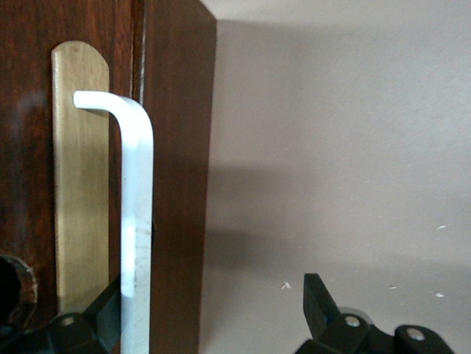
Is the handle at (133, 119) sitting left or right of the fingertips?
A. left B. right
A. left
